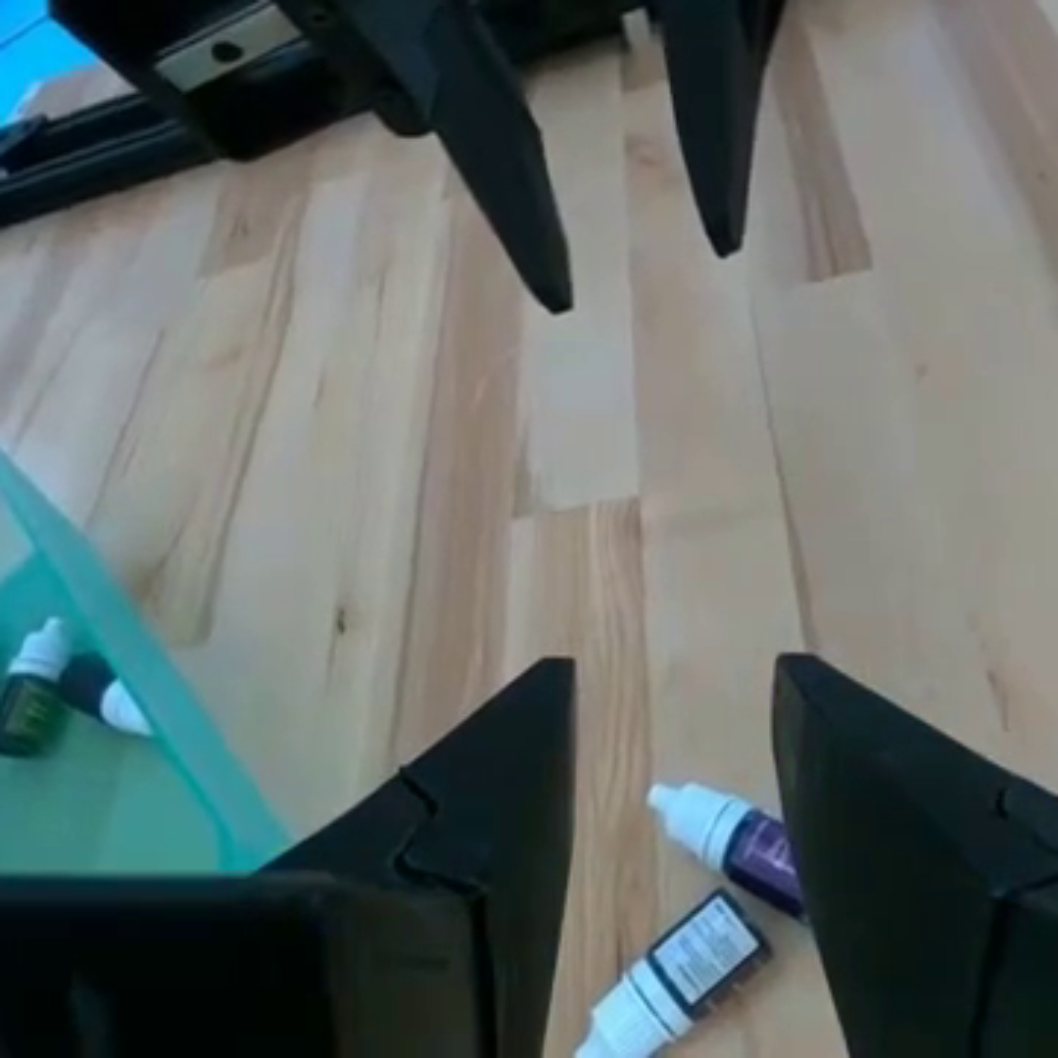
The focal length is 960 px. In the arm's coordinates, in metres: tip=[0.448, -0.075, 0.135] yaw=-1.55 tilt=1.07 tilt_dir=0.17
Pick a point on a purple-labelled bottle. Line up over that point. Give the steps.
Purple-labelled bottle: at (721, 827)
Where the gripper would land: (813, 1006)
Gap right in the picture ≈ -0.014 m
Gap up in the picture ≈ 0.035 m
Picture right, in the arm's axes = (cos(yaw), sin(yaw)) = (cos(-1.55), sin(-1.55)) = (0.021, -1.000)
Picture up, in the arm's axes = (-sin(yaw), cos(yaw)) = (1.000, 0.021)
Move = gap right * picture right + gap up * picture up = -0.014 * (0.021, -1.000) + 0.035 * (1.000, 0.021) = (0.035, 0.015) m
Goal = tip + move = (0.448, -0.075) + (0.035, 0.015) = (0.483, -0.060) m
Distance to move = sqrt(0.035^2 + 0.015^2) = 0.038 m
Lined up before moving (within 0.02 m)? 0.038 >= 0.02, so no
